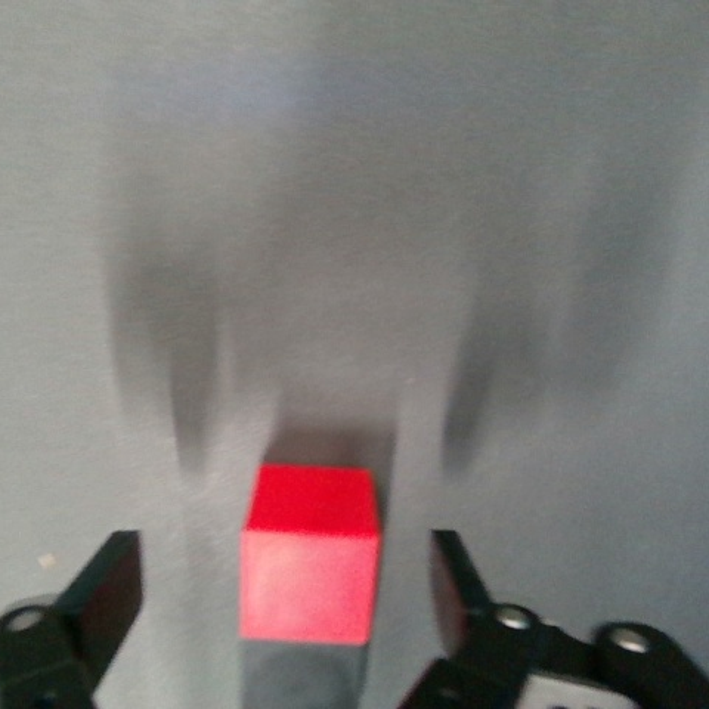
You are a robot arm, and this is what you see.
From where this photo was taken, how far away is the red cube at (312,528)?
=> It's about 0.147 m away.
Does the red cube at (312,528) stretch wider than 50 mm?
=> no
